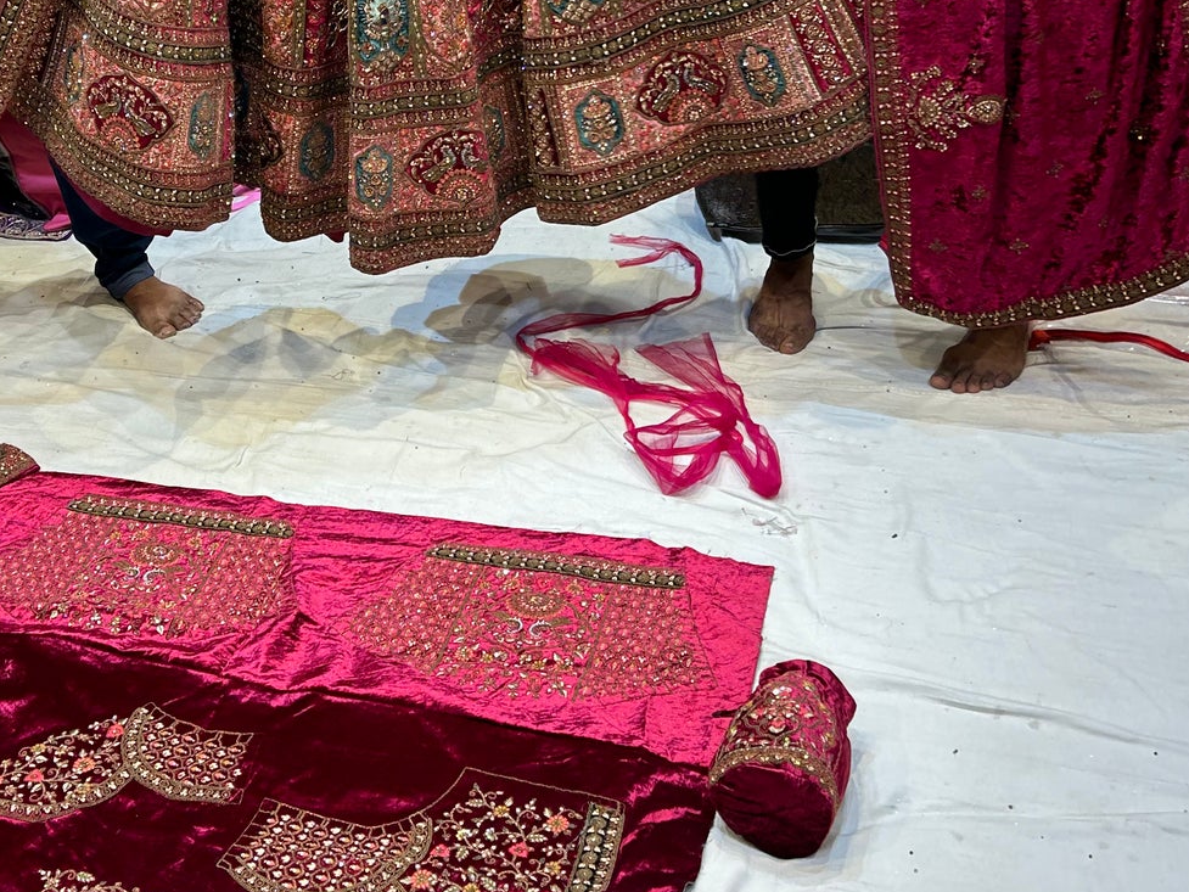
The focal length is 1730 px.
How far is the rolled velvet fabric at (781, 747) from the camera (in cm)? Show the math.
Edges: (787, 660), (786, 858)
True size ≈ 18.3 cm
Size in the image = √((787 − 786)² + (858 − 660)²) = 198 px
Distance = focal length × true size / size in the image = 1730 × 18.3 / 198 = 159.9 cm
